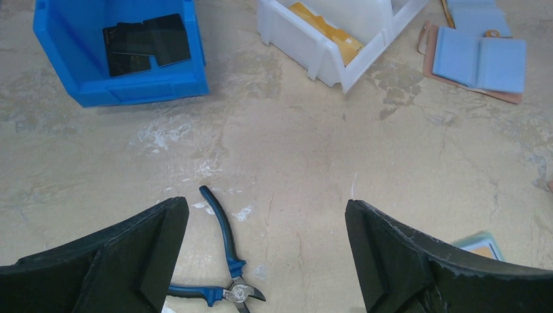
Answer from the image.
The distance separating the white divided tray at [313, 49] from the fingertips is 279 millimeters.
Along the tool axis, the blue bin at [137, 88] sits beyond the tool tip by 199 millimeters.
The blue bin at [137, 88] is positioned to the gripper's left.
